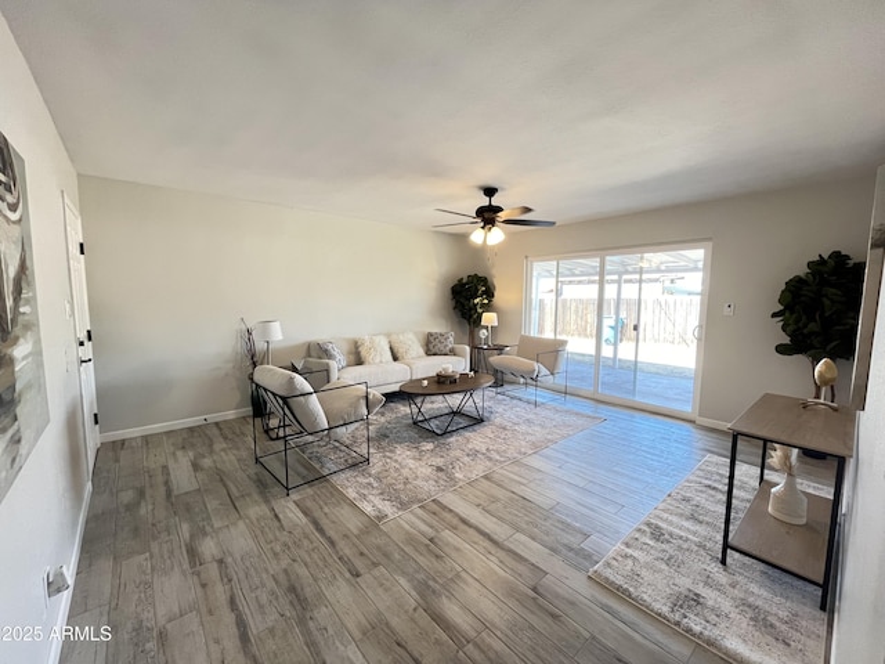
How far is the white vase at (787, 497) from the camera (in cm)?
204.7
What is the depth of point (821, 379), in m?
2.152
